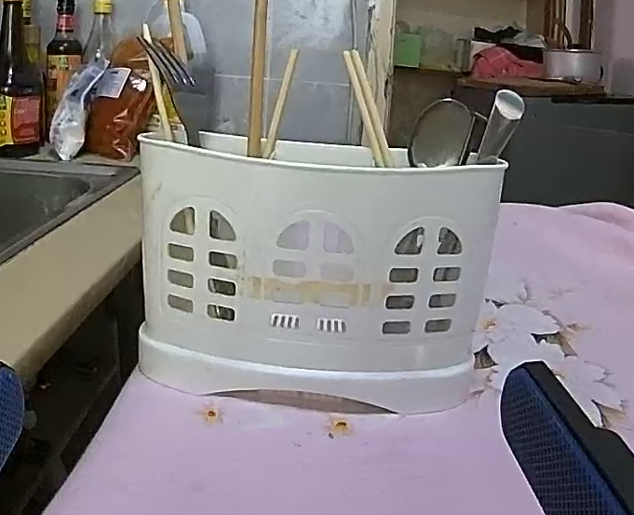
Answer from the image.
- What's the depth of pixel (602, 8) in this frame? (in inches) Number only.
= 67.3
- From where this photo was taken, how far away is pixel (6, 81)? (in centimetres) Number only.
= 71.5
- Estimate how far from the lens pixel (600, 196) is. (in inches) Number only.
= 52.4
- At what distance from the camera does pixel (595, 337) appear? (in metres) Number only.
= 0.378
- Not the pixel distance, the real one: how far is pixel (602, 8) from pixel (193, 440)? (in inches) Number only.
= 80.5
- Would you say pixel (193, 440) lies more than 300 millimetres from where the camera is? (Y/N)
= N.
